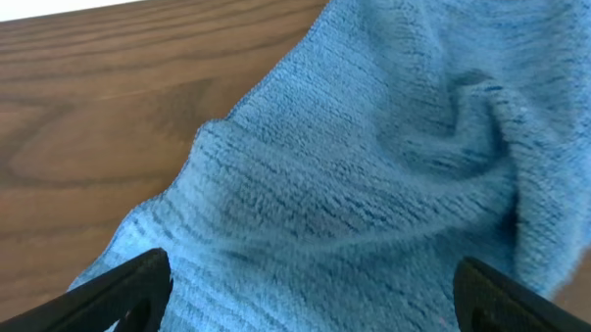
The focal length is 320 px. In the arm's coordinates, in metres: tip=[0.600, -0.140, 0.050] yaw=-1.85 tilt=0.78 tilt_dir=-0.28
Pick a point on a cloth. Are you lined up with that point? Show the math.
Cloth: pixel (418, 150)
Where the gripper would land if lowered vertically: (310, 278)
Gap right in the image ≈ 0.048 m
Gap up in the image ≈ 0.055 m
Image right, in the arm's axes = (cos(yaw), sin(yaw)) = (cos(-1.85), sin(-1.85)) = (-0.276, -0.961)
Image up, in the arm's axes = (-sin(yaw), cos(yaw)) = (0.961, -0.276)
Move = gap right × image right + gap up × image up = 0.048 × (-0.276, -0.961) + 0.055 × (0.961, -0.276) = (0.040, -0.061) m
New position = tip + move = (0.600, -0.140) + (0.040, -0.061) = (0.640, -0.201) m
Length of the move = √(0.040² + (-0.061)²) = 0.073 m
Lined up (within 0.02 m)? 0.073 ≥ 0.02, so no
